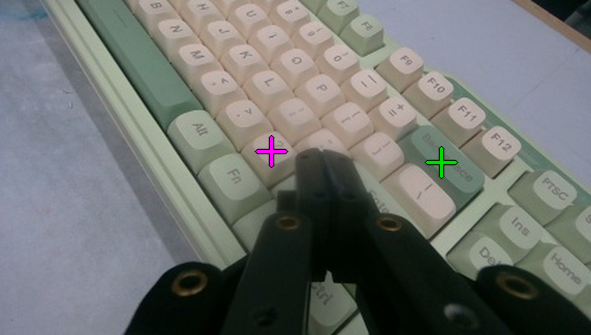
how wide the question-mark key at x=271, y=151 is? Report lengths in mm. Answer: roughly 16mm
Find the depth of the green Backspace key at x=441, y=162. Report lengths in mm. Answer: roughly 122mm
